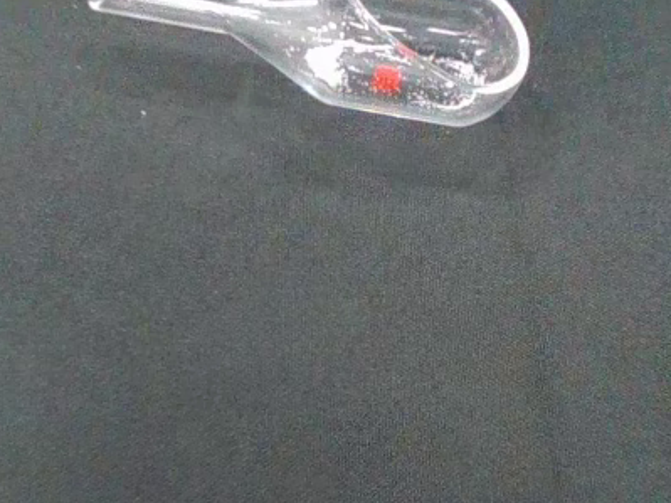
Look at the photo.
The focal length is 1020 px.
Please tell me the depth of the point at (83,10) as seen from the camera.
274 millimeters
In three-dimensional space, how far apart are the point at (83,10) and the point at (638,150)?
149 millimeters
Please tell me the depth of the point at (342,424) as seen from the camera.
221 millimeters
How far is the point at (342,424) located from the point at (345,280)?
36 millimeters
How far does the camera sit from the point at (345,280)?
239 millimeters
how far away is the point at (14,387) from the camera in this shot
221 millimeters
